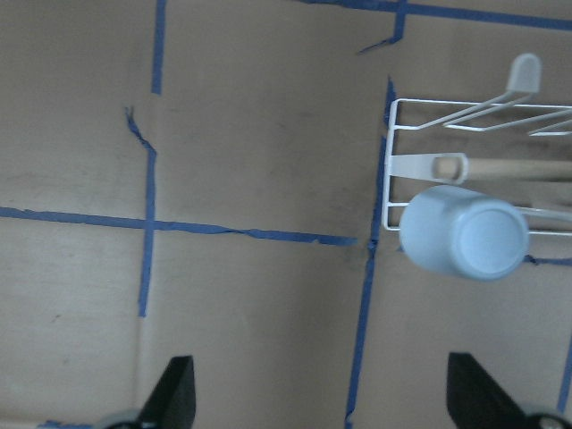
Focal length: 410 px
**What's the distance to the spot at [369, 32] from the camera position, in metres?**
0.414 metres.

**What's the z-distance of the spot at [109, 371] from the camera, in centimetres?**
45.9 centimetres.

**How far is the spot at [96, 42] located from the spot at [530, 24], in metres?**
0.436 metres.

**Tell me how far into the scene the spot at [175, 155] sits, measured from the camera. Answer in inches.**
16.8 inches.

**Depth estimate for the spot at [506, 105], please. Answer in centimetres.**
41.3 centimetres.

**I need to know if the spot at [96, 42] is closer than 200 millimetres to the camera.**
No.

